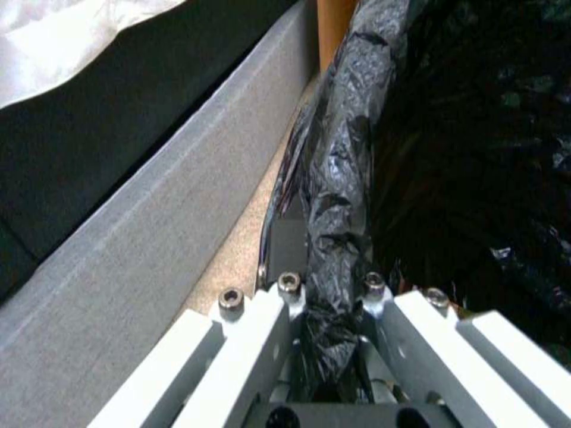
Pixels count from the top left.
distance camera to the spot at (174,106) (mm)	474
distance camera to the spot at (27,382) (mm)	311
distance camera to the spot at (220,235) (mm)	562
distance camera to the spot at (107,267) (mm)	370
distance camera to the spot at (116,333) (mm)	394
distance camera to the spot at (370,66) (mm)	116
